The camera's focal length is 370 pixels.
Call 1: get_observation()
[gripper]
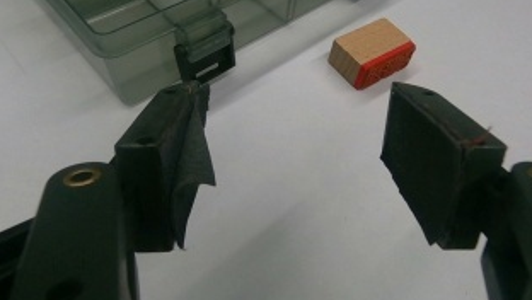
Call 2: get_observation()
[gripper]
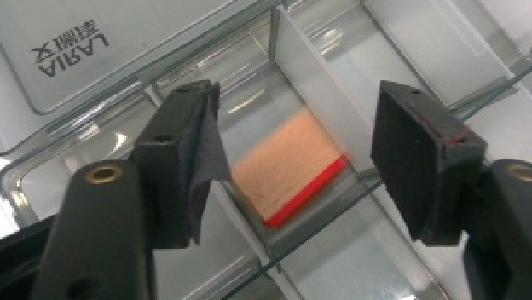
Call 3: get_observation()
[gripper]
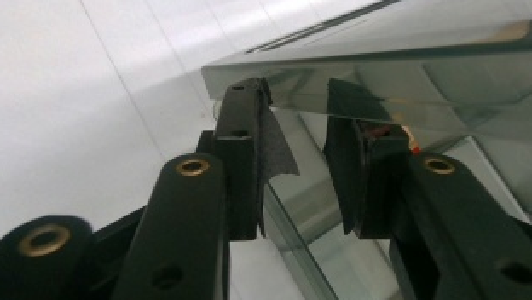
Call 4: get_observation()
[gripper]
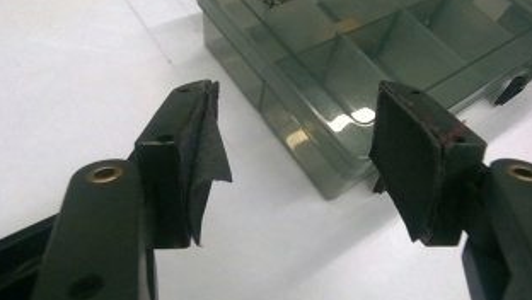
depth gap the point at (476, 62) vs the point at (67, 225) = 12.4 cm
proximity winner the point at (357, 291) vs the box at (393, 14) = the point at (357, 291)
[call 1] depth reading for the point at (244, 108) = 16.7 cm
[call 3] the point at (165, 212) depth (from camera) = 6.7 cm
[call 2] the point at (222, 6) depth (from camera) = 15.9 cm
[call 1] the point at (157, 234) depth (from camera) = 8.3 cm
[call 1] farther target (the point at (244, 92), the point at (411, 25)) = the point at (411, 25)
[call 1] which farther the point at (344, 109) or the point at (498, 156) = the point at (344, 109)
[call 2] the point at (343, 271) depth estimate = 14.3 cm
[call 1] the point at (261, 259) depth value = 13.2 cm
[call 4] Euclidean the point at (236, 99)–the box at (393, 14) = 10.4 cm
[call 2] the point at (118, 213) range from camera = 6.2 cm
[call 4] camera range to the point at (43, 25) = 22.1 cm
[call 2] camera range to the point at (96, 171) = 7.4 cm
